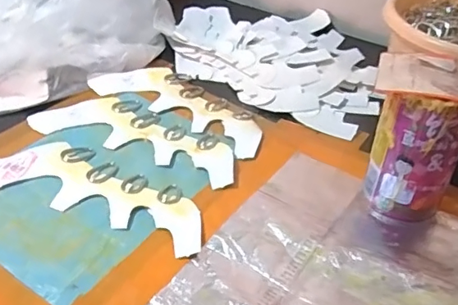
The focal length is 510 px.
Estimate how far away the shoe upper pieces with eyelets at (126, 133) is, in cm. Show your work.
Endpoints: (29, 116), (233, 182)
Actual size ≈ 21.7 cm
Size in pixels = √((233 − 29)² + (182 − 116)²) = 214 px
Depth = focal length × actual size / size in pixels = 510 × 21.7 / 214 = 51.7 cm
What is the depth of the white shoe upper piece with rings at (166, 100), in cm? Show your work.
Endpoints: (90, 78), (255, 154)
Actual size ≈ 19.8 cm
Size in pixels = √((255 − 90)² + (154 − 78)²) = 182 px
Depth = focal length × actual size / size in pixels = 510 × 19.8 / 182 = 55.5 cm
